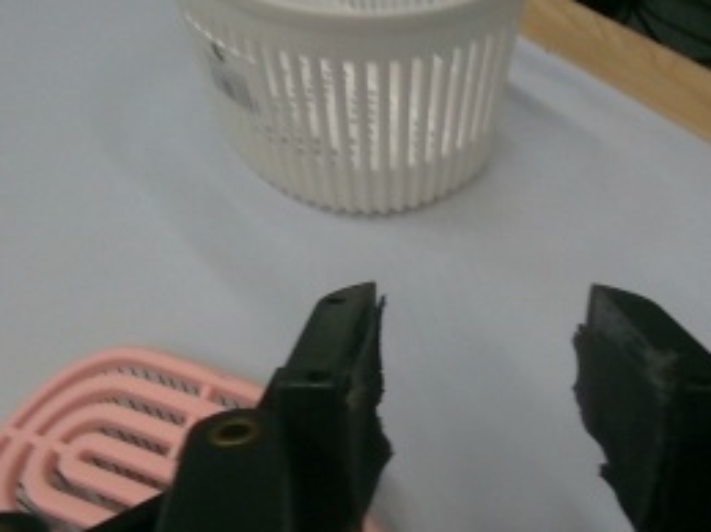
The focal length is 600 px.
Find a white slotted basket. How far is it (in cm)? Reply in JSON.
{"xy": [355, 61], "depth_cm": 20.6}
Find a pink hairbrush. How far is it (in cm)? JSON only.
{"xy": [78, 459], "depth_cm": 17.3}
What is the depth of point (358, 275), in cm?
25.7
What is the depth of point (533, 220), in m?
0.281
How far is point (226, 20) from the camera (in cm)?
21.0
